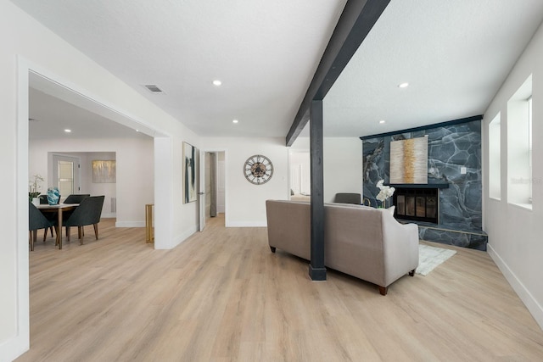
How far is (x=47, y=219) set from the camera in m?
3.80

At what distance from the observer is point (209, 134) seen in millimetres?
5309

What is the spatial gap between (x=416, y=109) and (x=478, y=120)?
131 cm

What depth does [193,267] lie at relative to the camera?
2891 millimetres

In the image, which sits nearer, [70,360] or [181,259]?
[70,360]

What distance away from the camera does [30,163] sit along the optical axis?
5.76 meters

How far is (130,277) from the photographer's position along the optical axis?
2602 mm

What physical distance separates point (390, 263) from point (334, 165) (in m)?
4.00

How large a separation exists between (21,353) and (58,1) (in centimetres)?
232

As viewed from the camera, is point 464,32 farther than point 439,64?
No

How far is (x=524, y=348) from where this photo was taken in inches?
57.3

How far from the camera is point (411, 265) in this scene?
2.50m

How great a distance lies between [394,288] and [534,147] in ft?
5.81

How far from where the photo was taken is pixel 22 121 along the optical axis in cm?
144

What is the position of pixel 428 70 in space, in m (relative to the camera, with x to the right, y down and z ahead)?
(1.67, -1.18, 2.32)

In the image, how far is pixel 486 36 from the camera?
5.84ft

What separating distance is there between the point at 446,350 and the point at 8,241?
2919mm

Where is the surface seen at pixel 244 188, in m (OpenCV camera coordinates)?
(-0.70, 0.20, 5.71)

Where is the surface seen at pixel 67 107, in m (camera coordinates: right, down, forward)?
(-3.18, -1.15, 3.38)

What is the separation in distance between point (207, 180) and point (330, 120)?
413 cm

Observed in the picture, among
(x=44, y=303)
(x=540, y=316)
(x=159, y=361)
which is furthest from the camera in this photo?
(x=44, y=303)

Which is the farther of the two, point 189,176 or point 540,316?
point 189,176

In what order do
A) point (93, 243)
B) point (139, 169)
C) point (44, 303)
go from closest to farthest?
point (44, 303) → point (93, 243) → point (139, 169)
